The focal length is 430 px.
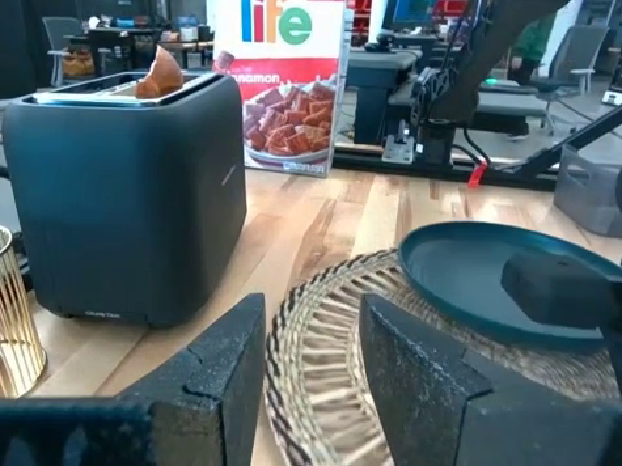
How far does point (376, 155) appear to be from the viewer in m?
0.789

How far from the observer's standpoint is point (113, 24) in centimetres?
452.6

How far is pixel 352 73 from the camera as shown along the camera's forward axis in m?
1.105

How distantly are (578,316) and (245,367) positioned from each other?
247mm

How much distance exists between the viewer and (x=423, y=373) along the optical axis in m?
0.071

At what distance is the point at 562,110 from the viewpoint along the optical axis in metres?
5.190

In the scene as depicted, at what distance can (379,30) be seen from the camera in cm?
135.2

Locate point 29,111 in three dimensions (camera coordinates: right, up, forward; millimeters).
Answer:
(-184, 79, 260)

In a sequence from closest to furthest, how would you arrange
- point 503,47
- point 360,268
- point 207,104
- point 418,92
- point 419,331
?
point 419,331 → point 207,104 → point 360,268 → point 503,47 → point 418,92

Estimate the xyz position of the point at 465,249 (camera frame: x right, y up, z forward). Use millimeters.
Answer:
(166, -18, 476)

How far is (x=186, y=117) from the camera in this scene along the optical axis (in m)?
0.286

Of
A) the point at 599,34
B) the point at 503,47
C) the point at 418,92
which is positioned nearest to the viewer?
the point at 503,47

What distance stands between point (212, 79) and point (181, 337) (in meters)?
0.241

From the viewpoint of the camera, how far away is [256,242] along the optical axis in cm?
48.5

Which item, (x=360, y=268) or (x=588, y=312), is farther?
(x=360, y=268)

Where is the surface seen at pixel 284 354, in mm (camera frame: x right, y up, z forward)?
(-20, -91, 318)

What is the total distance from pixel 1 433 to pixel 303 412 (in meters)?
0.263

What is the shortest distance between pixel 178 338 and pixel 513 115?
101.0 centimetres

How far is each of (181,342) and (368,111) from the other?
37.37 inches

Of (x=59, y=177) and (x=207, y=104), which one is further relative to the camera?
(x=207, y=104)

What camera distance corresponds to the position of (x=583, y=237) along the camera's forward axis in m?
0.556

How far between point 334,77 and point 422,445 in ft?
2.074

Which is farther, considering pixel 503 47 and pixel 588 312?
pixel 503 47
